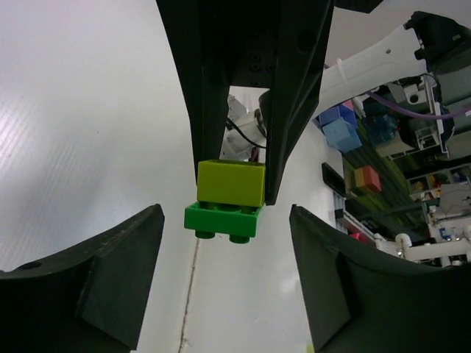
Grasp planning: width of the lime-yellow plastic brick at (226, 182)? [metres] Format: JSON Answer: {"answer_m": 0.020}
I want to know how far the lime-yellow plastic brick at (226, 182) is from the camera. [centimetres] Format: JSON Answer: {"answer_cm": 13.5}
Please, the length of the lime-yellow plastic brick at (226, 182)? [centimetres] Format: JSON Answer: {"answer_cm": 3.1}
